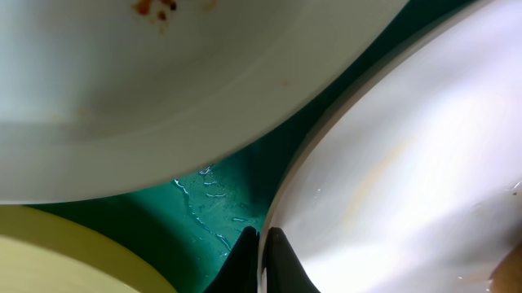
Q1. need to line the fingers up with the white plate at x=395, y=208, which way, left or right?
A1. That's right.

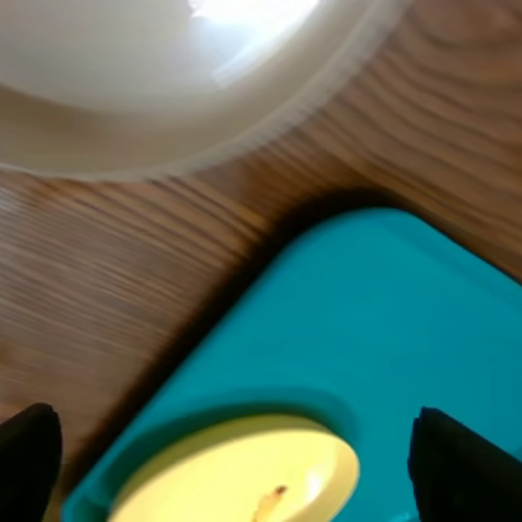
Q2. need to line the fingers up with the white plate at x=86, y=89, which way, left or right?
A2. That's left.

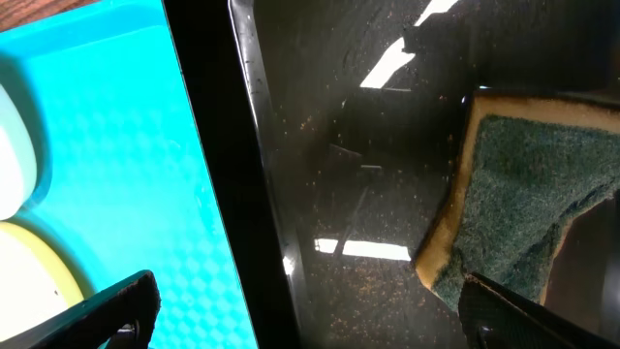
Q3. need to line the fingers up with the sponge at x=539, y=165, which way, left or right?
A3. That's right.

